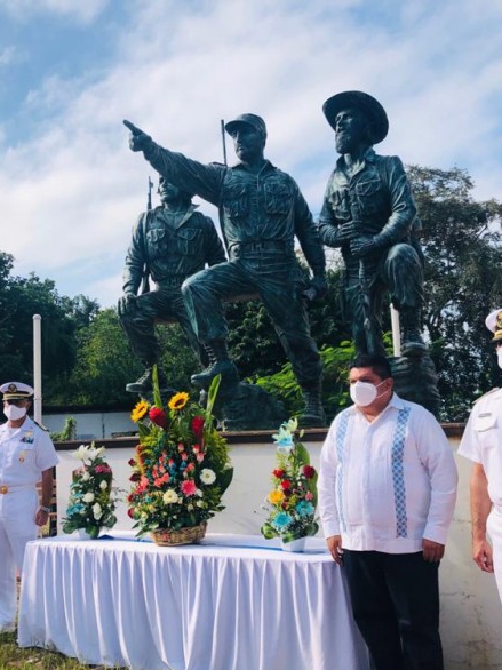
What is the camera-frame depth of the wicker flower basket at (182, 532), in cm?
444.5
